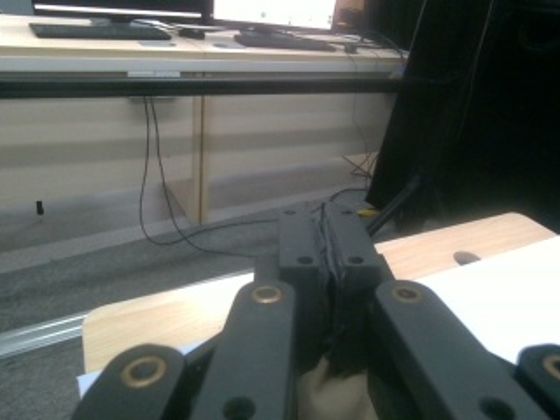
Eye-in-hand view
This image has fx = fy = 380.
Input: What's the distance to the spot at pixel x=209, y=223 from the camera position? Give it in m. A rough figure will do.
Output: The distance between the lens and the spot at pixel x=209, y=223 is 1.64 m.
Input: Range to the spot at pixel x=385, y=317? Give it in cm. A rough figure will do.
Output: From the lens, the spot at pixel x=385, y=317 is about 7 cm away.
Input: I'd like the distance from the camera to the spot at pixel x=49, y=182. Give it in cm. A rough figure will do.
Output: In camera coordinates, the spot at pixel x=49, y=182 has a depth of 120 cm.
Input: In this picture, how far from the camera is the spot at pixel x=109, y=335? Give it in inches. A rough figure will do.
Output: Relative to the camera, the spot at pixel x=109, y=335 sits at a depth of 15 in.
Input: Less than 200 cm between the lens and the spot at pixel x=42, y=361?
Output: yes
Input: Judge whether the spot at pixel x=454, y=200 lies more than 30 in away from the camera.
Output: yes
